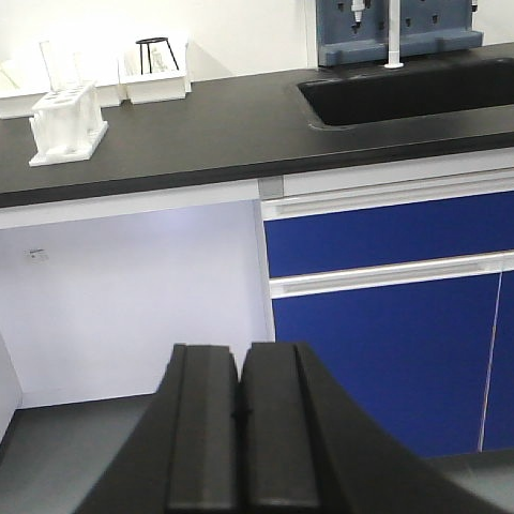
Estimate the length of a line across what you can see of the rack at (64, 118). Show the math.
True size ≈ 12.8 cm
Endpoints: (61, 90), (70, 162)
Size in the image = √((70 - 61)² + (162 - 90)²) = 73 px
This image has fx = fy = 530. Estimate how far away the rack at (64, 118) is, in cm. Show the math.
Depth = focal length · true size / size in the image = 530 · 12.8 / 73 = 92.9 cm
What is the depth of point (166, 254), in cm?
127.1
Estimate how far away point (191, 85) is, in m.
1.412
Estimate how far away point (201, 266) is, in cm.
128.9
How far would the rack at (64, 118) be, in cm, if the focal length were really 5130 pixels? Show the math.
Depth = focal length · true size / size in the image = 5130 · 12.8 / 73 = 899.5 cm
